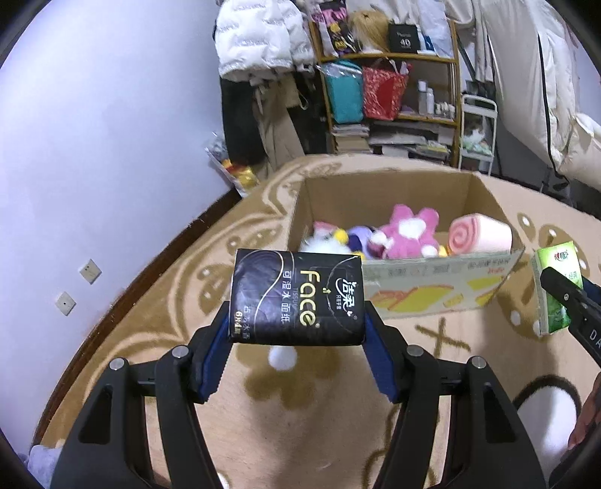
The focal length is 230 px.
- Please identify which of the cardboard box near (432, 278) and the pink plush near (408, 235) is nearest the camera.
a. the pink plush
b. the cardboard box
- b
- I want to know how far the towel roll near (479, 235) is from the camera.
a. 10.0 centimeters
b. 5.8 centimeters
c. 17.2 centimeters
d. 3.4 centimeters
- c
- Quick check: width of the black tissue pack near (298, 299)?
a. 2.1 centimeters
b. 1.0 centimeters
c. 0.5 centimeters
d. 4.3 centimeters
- d
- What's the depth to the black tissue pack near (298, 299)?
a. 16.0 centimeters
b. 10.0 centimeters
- b
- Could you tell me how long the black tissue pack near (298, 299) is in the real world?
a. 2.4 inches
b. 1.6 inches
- a
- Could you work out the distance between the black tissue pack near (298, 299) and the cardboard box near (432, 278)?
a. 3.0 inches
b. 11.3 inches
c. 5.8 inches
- c
